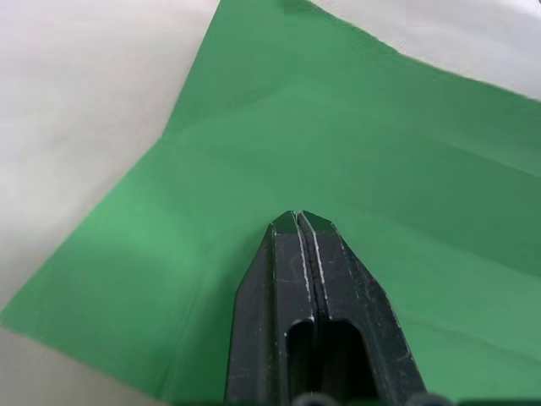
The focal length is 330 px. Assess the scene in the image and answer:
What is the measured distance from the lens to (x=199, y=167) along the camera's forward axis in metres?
0.107

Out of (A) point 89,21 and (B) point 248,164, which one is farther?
(A) point 89,21

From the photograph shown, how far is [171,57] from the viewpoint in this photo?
13.8 cm

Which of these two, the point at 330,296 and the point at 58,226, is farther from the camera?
the point at 58,226

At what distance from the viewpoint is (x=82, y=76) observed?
0.411ft

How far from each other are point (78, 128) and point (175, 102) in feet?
0.112

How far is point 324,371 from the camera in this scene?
63 millimetres

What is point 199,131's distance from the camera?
0.115 metres

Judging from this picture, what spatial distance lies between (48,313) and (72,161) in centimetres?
4.7

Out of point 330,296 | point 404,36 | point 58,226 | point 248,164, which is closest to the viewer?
point 330,296

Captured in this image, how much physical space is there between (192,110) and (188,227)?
1.99 inches

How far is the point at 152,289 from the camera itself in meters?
0.082

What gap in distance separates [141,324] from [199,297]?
1.5 cm

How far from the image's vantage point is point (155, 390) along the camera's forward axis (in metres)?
0.071

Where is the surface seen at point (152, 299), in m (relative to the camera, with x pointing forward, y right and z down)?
(0.080, -0.028, 0.024)

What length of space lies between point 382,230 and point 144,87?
0.330ft

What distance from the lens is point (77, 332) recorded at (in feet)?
0.244

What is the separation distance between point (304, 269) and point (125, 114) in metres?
0.088

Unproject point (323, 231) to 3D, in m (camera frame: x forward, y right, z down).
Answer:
(0.076, 0.012, 0.007)

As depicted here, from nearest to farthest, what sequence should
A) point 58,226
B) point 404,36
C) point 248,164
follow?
point 58,226 → point 248,164 → point 404,36

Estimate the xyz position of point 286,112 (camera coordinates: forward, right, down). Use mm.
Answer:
(124, 6, -33)

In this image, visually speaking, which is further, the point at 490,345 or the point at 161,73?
the point at 161,73

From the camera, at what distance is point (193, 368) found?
7.5 centimetres
